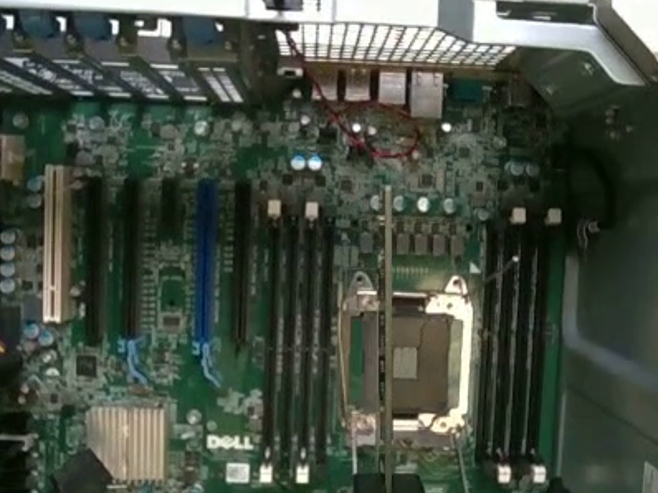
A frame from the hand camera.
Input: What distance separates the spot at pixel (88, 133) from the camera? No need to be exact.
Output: ~37 cm
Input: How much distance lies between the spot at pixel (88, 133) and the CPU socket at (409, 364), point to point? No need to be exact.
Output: ~23 cm
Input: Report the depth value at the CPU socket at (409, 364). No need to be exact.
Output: ~38 cm
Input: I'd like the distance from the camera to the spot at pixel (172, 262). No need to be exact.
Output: ~38 cm
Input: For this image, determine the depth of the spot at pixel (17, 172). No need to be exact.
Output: ~36 cm
